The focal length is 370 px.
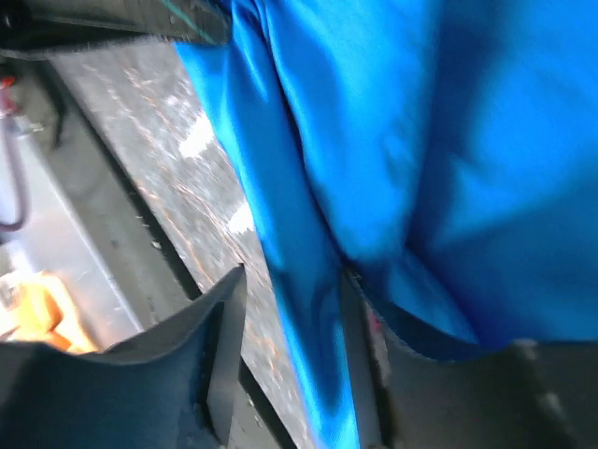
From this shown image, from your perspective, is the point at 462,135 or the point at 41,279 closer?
the point at 462,135

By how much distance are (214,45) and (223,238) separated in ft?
0.34

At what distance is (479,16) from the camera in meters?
0.10

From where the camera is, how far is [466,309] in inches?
5.20

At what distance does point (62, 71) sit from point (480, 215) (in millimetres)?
305

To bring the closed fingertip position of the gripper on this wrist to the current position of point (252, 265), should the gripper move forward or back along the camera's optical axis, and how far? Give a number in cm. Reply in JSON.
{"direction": "forward", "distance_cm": 5.4}

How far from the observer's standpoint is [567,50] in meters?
0.09

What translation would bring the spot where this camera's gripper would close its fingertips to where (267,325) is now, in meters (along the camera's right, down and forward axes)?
(-0.016, 0.038, 0.066)

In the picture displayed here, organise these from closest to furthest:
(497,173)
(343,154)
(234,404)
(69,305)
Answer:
1. (497,173)
2. (343,154)
3. (234,404)
4. (69,305)

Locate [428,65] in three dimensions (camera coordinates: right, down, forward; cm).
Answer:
(3.9, -4.7, 10.7)

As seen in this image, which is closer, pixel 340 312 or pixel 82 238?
pixel 340 312

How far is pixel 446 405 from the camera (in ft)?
0.17

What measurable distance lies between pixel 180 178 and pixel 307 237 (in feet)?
0.36

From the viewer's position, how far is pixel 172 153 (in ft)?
0.70

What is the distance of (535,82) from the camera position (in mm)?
93

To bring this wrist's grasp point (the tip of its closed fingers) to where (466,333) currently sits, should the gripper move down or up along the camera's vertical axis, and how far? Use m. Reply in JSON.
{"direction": "down", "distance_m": 0.019}

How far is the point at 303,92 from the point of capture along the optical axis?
0.13 metres

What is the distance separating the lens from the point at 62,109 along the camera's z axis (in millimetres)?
291

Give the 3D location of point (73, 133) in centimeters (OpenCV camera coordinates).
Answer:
(-18.3, -7.5, 29.5)

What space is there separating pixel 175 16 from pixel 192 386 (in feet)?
0.41

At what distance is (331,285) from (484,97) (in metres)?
0.09

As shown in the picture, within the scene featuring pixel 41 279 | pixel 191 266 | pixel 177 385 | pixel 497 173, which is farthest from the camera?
pixel 41 279

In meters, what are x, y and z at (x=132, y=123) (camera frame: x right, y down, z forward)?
(-0.106, -0.065, 0.233)

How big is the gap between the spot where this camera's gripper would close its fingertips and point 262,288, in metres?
0.06

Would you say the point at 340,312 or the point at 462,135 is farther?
the point at 340,312

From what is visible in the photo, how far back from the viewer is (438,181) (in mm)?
119

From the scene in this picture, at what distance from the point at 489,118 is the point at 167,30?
4.56 inches
